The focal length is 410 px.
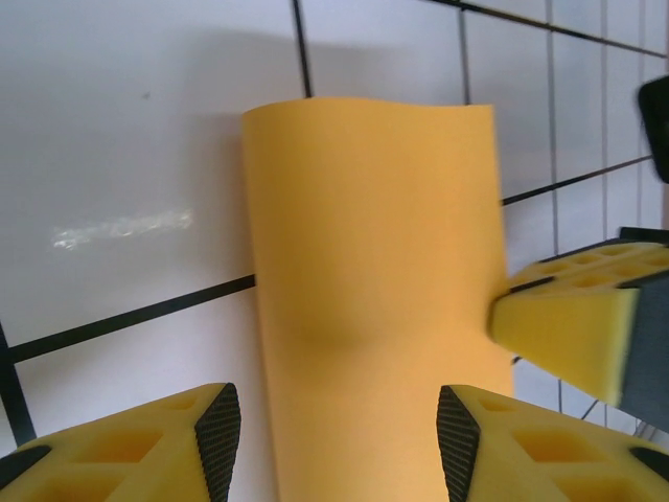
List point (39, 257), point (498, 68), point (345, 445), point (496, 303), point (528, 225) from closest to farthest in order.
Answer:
point (39, 257) < point (345, 445) < point (496, 303) < point (498, 68) < point (528, 225)

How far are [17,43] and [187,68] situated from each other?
0.127ft

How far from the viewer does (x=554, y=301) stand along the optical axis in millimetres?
126

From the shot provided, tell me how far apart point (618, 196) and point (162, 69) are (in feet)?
1.30

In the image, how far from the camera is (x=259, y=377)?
0.14m

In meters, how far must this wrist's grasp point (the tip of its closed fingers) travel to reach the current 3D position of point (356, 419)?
0.03

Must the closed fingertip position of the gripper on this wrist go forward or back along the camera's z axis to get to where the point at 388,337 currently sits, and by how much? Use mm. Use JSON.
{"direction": "forward", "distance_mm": 25}

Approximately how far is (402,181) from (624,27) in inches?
14.44

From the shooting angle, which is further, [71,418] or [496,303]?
[496,303]

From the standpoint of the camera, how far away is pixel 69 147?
0.325 feet

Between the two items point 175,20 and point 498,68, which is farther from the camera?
point 498,68

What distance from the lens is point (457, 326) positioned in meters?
0.13

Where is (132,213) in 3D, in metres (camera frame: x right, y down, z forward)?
(-0.053, -0.010, 0.109)

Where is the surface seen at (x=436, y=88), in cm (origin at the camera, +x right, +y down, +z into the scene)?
(4.8, -7.6, 18.8)

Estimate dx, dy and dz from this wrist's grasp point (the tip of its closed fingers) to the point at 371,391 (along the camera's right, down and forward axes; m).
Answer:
(0.010, 0.005, 0.024)

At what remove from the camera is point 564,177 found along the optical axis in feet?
0.94

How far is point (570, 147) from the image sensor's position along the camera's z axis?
29.0 cm

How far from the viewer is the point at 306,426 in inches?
4.69

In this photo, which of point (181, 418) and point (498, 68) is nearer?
point (181, 418)

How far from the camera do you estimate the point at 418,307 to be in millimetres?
124

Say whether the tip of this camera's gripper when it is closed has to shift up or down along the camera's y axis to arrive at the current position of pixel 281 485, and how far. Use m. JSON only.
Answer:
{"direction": "down", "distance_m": 0.041}

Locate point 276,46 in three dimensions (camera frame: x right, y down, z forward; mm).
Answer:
(-18, -67, 134)

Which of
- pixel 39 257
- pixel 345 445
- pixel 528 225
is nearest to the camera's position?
pixel 39 257

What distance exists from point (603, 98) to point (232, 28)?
32.5 cm

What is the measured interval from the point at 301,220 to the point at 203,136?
0.04 metres

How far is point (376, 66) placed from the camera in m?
0.16

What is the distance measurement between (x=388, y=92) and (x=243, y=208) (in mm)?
82
